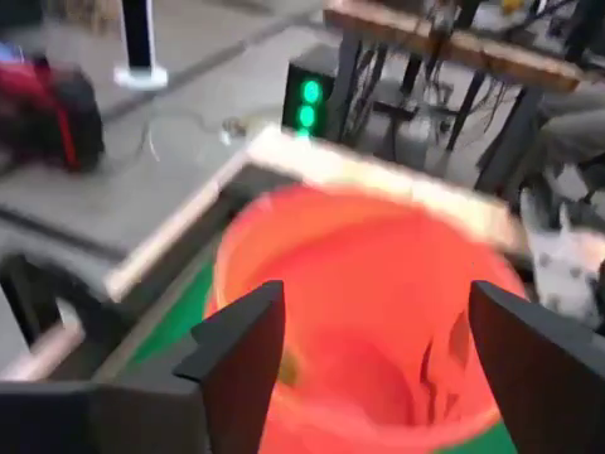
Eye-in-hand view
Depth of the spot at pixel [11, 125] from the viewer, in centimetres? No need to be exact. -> About 168 cm from the camera.
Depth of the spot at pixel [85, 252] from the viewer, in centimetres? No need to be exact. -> About 146 cm from the camera.
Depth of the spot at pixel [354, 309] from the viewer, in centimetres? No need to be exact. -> About 29 cm from the camera.
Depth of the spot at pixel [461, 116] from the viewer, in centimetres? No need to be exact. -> About 233 cm from the camera.
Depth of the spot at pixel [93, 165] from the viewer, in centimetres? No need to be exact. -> About 184 cm from the camera.
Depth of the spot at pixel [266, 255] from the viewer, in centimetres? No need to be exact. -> About 23 cm from the camera.
